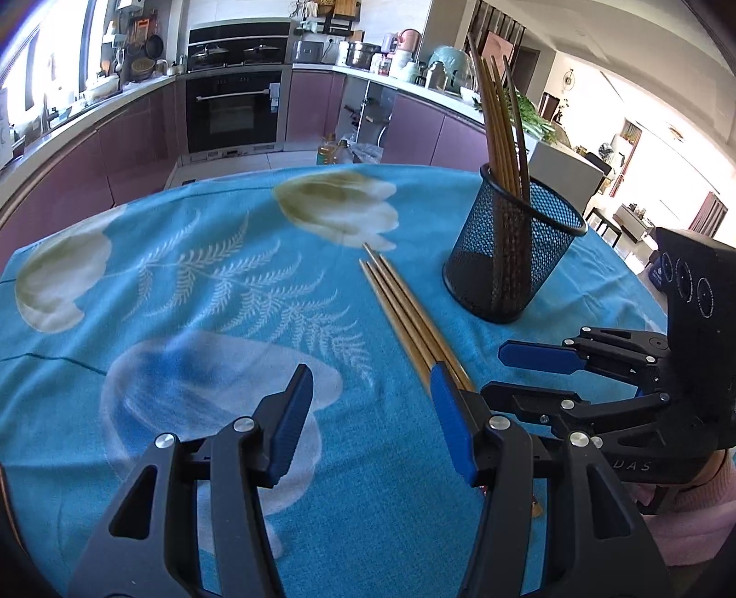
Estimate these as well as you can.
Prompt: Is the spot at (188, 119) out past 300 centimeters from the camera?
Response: nope

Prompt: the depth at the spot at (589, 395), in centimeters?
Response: 16.8 centimeters

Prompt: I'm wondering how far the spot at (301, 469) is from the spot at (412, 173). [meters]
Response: 0.332 meters

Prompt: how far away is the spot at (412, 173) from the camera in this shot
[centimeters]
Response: 33.0 centimeters

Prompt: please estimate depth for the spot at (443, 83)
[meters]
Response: 1.052 meters

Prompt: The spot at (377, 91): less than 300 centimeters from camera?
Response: yep

